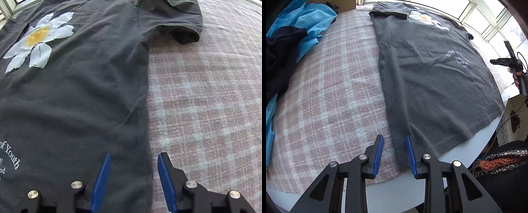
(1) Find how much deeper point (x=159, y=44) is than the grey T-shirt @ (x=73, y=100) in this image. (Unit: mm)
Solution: 34
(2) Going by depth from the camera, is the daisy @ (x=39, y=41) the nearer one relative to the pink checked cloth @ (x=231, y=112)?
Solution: No
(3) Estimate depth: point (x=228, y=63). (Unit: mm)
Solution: 185
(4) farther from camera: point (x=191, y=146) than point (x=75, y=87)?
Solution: No
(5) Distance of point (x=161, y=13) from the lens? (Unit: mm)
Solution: 221
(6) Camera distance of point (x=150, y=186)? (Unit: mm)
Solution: 125
